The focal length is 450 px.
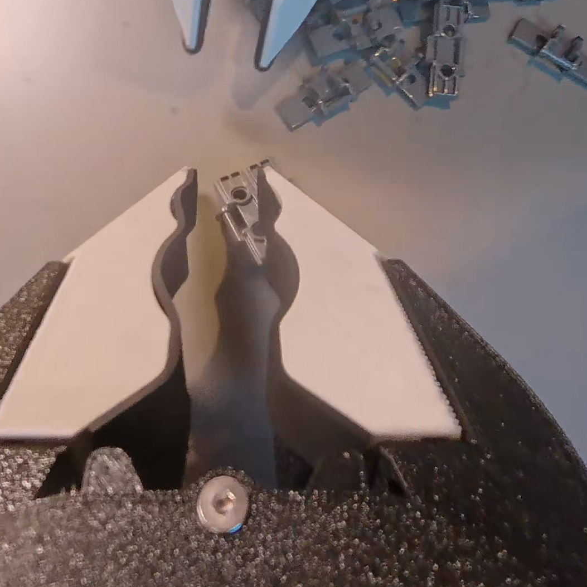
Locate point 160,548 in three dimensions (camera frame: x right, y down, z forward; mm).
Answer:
(-15, 27, 52)

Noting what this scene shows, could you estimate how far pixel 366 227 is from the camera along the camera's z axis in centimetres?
16.4

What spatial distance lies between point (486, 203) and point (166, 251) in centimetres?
12.9

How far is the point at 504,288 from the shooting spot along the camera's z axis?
173 mm

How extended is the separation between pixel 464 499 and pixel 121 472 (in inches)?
1.72

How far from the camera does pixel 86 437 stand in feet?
0.21

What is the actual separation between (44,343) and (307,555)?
2.04 inches

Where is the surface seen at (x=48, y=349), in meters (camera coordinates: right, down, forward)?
(-0.041, 0.009, 0.073)

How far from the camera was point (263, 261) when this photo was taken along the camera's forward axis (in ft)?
0.51

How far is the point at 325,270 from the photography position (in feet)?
0.32

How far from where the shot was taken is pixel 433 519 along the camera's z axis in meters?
0.06

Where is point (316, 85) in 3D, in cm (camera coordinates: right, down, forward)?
(0.8, -7.9, 15.9)

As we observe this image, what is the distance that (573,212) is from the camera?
0.18 m

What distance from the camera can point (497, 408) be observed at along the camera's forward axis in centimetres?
7.5

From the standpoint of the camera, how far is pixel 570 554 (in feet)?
0.20
